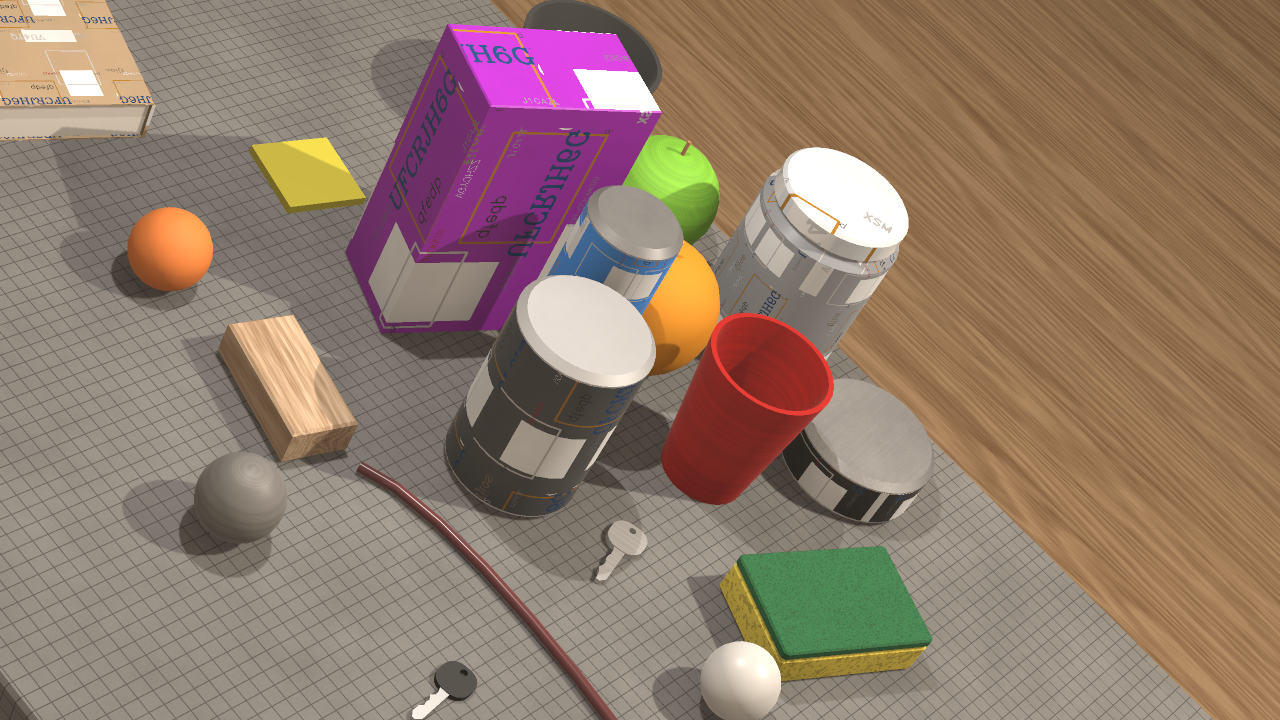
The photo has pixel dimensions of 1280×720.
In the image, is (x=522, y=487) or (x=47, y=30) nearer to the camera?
(x=522, y=487)

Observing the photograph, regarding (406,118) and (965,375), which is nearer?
(406,118)

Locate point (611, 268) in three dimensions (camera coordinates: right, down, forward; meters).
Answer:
(-0.014, -0.046, 1.038)

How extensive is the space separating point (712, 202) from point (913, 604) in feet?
0.907

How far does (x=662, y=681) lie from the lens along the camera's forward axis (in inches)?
40.39

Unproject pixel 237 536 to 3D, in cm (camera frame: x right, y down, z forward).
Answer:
(-18.5, 8.1, 95.3)

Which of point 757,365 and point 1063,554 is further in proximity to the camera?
point 1063,554

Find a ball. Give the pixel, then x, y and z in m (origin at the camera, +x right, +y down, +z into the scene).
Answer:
[240,497], at (-0.182, 0.063, 0.945)

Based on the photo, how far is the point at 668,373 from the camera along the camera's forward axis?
1.186m

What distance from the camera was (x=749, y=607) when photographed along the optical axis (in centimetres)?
106.2

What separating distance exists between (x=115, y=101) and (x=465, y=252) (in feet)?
0.683

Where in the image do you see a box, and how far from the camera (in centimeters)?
(495,172), 104.5 centimeters

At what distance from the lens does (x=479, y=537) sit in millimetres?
1041

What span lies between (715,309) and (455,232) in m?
0.161

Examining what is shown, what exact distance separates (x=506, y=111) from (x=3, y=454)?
28.7cm

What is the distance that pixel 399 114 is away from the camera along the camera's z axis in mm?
1246

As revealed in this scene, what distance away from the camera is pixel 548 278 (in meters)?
1.024

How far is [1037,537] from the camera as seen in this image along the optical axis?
260.1cm

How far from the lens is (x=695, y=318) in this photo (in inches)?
44.49
